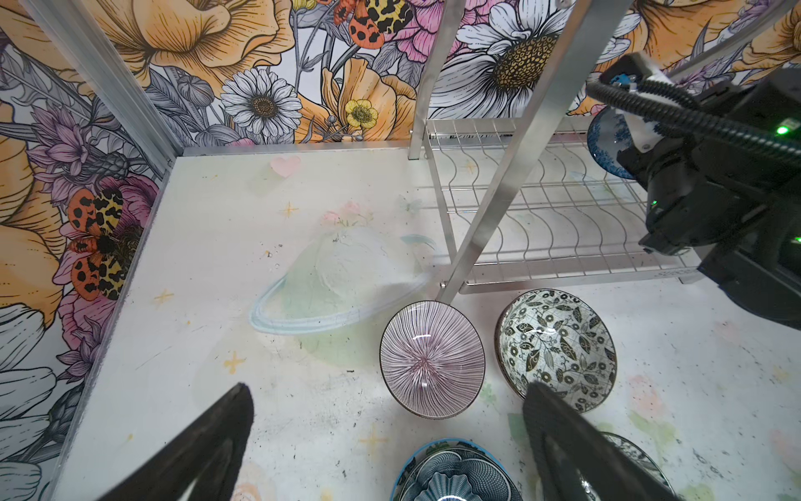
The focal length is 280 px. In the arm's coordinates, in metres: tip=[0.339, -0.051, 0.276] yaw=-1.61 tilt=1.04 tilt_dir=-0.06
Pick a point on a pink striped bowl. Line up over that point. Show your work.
Pink striped bowl: pixel (431, 358)
Going straight down, the gripper lands at: (378, 428)
Gap right in the image ≈ 0.062 m
Gap up in the image ≈ 0.067 m
Image right, in the arm's axes = (cos(yaw), sin(yaw)) = (cos(-1.61), sin(-1.61)) = (-0.039, -0.999)
Image up, in the arm's axes = (-sin(yaw), cos(yaw)) = (0.999, -0.039)
Move = gap right · image right + gap up · image up = 0.062 · (-0.039, -0.999) + 0.067 · (0.999, -0.039) = (0.065, -0.065) m
Target = tip + move = (0.339, -0.051) + (0.065, -0.065) = (0.404, -0.116) m
Distance to move = √(0.065² + (-0.065)²) = 0.092 m
Already lined up (within 0.02 m)? 0.092 ≥ 0.02, so no
